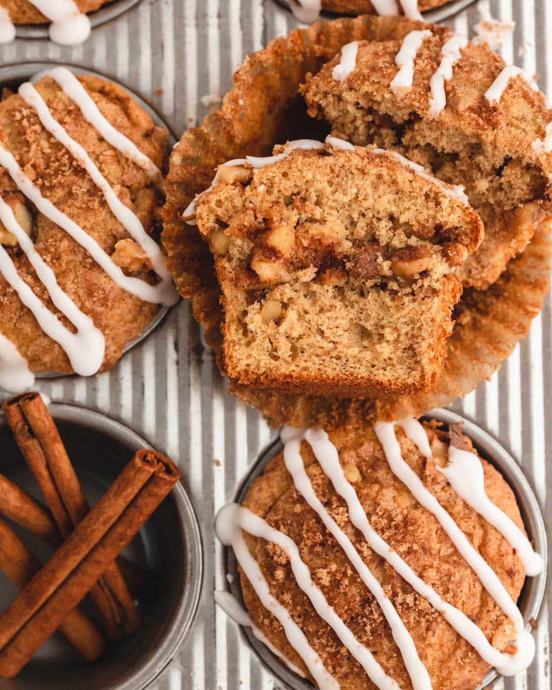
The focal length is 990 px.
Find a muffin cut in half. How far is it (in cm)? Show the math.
Location: (336, 269)
Edge pixels: (200, 197), (451, 329)
Size in the image = sqrt((451 - 200)**2 + (329 - 197)**2) = 284 px
Real size ~ 6.8 cm
Depth = focal length * real size / size in the image = 990 * 6.8 / 284 = 23.7 cm
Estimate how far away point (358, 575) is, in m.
0.252
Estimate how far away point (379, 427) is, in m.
0.266
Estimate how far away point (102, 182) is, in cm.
25.3
